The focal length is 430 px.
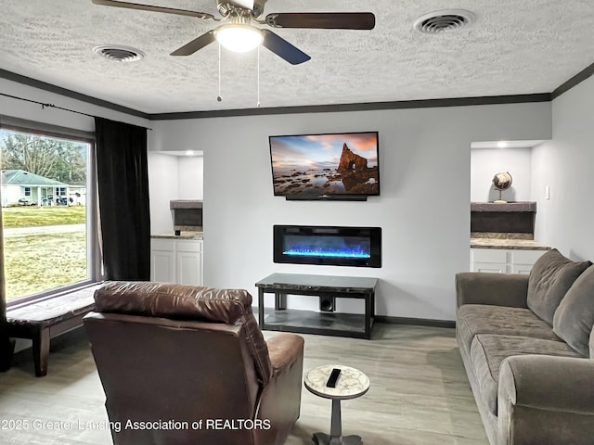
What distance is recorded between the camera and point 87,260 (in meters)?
4.73

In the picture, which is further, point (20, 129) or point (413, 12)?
point (20, 129)

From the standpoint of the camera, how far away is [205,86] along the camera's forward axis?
4.08 metres

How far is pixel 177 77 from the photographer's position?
3762 mm

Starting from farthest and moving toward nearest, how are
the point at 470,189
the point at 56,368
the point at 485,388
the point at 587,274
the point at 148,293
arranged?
the point at 470,189, the point at 56,368, the point at 587,274, the point at 485,388, the point at 148,293

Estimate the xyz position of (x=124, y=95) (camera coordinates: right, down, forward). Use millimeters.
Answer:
(-1798, -1323, 4488)

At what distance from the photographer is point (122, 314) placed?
1.96 metres

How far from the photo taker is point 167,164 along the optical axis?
593cm

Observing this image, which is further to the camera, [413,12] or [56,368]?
[56,368]

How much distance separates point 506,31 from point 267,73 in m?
1.83

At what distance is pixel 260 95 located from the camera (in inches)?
174

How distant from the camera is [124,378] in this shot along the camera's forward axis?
2070 millimetres

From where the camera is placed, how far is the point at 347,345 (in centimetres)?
415

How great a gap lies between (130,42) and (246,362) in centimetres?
225

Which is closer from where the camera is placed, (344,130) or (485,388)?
(485,388)

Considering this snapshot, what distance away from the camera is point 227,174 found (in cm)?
529

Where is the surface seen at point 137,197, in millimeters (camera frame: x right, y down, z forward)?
(-1892, -292, 5109)

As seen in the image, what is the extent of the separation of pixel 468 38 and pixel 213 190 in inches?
136

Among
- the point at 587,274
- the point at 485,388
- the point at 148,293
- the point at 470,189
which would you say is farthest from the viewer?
the point at 470,189

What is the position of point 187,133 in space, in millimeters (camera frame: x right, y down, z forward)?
(-1379, -1133, 5438)

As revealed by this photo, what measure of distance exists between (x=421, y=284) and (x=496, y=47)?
2.60 m

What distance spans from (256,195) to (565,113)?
3277mm

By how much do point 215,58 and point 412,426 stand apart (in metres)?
2.91
